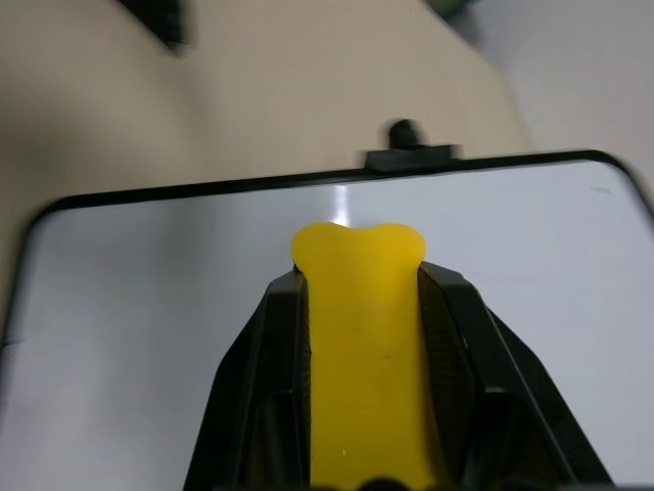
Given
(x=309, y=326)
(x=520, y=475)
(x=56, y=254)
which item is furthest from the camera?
(x=56, y=254)

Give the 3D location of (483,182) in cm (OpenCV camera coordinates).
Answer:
(5.4, -2.1, 13.3)

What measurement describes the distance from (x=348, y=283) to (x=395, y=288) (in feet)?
0.036

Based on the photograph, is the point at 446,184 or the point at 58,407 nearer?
the point at 58,407

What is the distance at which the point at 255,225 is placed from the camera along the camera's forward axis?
12.3cm

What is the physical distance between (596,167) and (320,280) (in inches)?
4.37

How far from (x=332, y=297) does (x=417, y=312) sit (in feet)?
0.064

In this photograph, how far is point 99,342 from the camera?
10.6cm

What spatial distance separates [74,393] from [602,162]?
0.586ft

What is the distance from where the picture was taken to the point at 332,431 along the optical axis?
0.251 feet

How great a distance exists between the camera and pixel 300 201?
12.8cm

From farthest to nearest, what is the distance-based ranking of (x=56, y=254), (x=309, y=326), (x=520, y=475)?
(x=56, y=254)
(x=309, y=326)
(x=520, y=475)

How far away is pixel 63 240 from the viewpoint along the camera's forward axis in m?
0.117

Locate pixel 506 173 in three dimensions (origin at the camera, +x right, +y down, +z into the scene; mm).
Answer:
(62, -24, 135)

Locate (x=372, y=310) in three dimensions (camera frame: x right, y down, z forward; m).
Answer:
(0.011, 0.014, 0.090)

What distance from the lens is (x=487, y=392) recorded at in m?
0.060

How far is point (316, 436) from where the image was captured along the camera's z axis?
0.076 metres

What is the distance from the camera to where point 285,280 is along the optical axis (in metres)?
0.095

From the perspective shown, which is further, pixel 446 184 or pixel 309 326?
pixel 446 184

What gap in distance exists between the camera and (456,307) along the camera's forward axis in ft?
0.258

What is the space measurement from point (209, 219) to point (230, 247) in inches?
0.45

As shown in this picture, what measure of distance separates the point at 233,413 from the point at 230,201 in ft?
0.255
